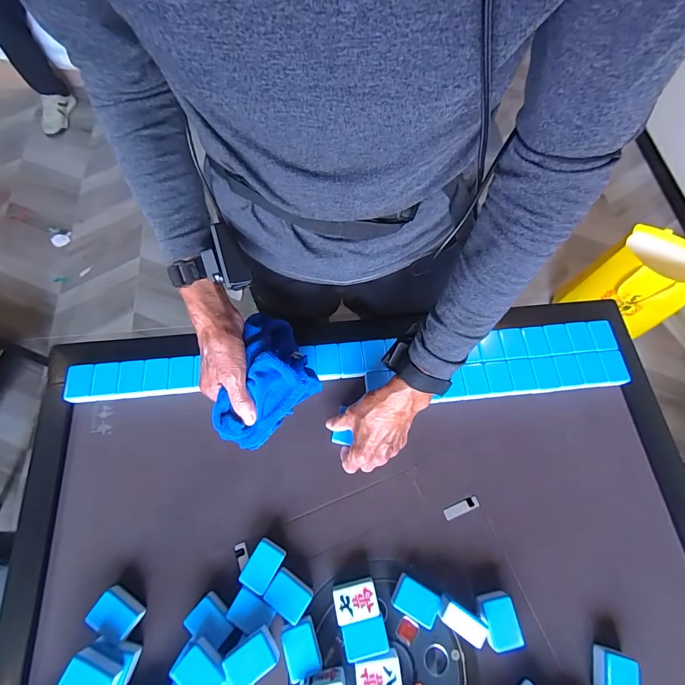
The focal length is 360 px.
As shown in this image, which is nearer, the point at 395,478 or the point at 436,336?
the point at 436,336

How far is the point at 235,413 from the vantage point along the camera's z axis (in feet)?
1.39

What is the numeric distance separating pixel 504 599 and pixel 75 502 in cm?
59.3

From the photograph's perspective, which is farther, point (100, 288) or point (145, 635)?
point (100, 288)

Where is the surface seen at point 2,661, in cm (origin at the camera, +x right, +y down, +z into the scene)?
(-40.8, 38.4, 43.0)

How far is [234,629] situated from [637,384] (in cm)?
68.7

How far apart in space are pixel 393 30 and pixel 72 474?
2.082 ft

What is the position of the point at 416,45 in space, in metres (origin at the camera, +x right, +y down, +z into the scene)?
(0.037, -0.151, 0.182)

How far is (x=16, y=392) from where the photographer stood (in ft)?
4.61

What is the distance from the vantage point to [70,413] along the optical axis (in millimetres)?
543

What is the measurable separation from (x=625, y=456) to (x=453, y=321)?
16.94 inches

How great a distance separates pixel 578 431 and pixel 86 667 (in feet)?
2.35

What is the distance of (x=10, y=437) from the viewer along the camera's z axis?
1380mm

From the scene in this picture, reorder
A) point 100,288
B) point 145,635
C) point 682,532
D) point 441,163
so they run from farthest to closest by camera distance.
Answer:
point 100,288 → point 682,532 → point 145,635 → point 441,163

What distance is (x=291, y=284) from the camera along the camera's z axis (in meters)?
0.48

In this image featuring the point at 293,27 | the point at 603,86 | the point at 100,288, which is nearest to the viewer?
the point at 293,27

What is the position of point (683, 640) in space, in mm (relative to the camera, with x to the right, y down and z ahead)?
(445, 390, 467)

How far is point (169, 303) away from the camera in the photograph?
1544 millimetres

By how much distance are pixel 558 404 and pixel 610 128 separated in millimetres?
469

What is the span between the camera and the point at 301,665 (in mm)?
425

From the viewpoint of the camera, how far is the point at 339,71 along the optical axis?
19.2 centimetres

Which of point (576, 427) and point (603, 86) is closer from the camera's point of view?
point (603, 86)

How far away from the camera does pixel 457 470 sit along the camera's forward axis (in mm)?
533
